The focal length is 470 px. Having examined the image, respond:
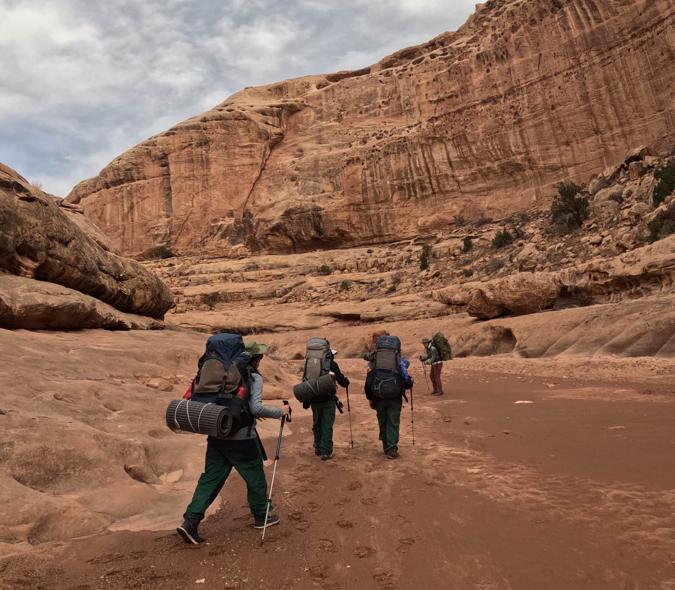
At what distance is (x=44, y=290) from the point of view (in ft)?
31.2

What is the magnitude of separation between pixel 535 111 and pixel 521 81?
3.10m

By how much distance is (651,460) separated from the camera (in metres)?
4.83

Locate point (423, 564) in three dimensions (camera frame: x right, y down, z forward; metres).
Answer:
(0.58, 1.84, 3.22)

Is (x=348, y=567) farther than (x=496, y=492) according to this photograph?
No

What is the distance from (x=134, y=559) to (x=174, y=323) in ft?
102

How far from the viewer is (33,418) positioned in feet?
14.9

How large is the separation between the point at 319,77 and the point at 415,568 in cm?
6636

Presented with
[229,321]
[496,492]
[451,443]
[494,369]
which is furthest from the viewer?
[229,321]

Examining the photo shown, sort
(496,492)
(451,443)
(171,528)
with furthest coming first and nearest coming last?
(451,443)
(496,492)
(171,528)

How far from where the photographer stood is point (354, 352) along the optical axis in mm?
24766

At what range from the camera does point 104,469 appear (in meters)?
4.41

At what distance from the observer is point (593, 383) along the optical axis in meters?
10.3

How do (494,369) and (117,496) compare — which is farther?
(494,369)

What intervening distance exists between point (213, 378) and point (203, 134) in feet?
193

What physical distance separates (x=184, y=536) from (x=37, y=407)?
8.66 ft

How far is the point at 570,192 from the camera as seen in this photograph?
1171 inches

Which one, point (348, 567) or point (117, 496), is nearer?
point (348, 567)

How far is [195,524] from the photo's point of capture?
363 centimetres

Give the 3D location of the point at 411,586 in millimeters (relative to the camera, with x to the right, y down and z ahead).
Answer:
(462, 1829, 2961)

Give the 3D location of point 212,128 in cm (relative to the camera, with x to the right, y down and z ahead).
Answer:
(-1507, -2004, 5688)

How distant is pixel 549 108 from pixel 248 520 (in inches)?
1621

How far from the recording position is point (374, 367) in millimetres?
6199
